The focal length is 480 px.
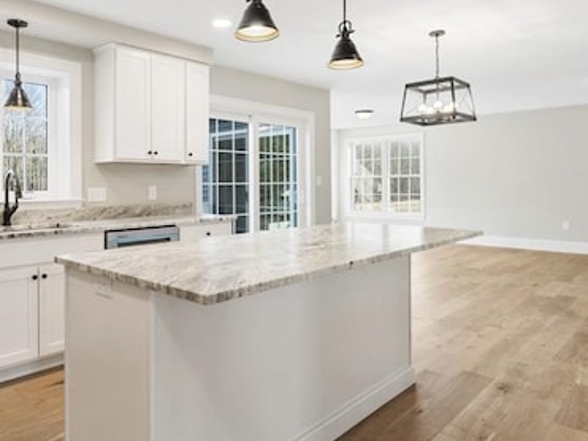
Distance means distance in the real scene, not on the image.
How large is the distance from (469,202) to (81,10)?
7.50 metres

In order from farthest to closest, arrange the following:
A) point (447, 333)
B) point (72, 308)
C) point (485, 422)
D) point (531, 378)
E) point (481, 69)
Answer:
point (481, 69) > point (447, 333) > point (531, 378) > point (485, 422) > point (72, 308)

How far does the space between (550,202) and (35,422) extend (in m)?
8.05

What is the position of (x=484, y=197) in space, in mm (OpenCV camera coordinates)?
(3273, -438, 8793)

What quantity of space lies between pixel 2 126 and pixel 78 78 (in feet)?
2.22

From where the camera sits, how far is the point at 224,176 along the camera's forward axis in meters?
5.02

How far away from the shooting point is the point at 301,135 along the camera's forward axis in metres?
5.87

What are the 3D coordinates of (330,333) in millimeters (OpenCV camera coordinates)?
(154, 513, 2276)

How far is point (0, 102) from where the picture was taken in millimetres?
3168

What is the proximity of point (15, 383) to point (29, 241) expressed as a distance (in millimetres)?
848

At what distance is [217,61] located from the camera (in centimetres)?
457

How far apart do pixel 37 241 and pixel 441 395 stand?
8.29ft

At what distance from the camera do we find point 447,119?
382 cm

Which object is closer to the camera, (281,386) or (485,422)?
(281,386)

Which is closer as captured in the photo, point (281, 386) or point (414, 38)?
point (281, 386)

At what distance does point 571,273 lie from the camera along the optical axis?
6.46m

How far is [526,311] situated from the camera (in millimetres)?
4655

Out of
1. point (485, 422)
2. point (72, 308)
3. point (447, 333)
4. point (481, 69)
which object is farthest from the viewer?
point (481, 69)

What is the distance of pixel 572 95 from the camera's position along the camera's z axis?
7.14 metres

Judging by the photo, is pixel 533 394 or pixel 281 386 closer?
pixel 281 386

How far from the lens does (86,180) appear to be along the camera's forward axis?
3.59 m

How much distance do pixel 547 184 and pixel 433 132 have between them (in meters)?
2.09

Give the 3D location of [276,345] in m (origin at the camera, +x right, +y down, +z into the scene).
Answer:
(-0.08, 0.50, 2.00)
